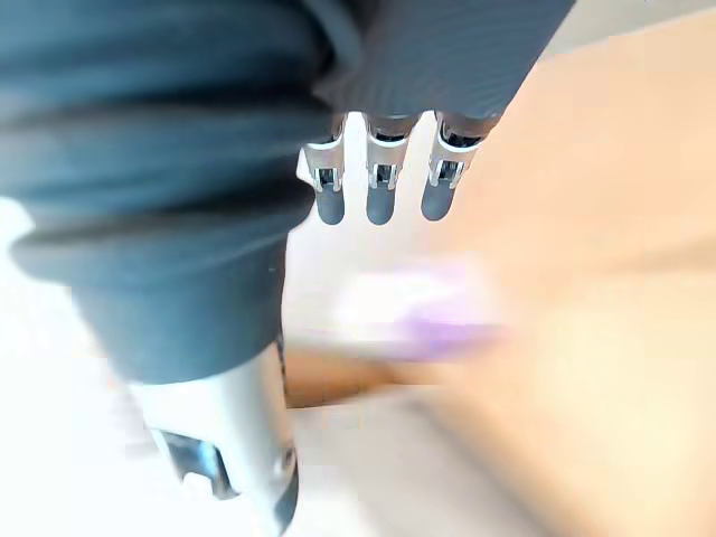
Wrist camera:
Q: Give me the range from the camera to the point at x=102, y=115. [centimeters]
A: 4.0 cm.
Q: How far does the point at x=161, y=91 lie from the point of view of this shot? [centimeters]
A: 4.1 cm.
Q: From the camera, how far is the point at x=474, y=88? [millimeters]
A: 76 mm.
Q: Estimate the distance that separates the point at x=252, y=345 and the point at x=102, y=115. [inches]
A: 1.6 in.
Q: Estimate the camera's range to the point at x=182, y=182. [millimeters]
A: 46 mm.
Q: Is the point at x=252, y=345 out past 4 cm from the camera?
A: Yes.
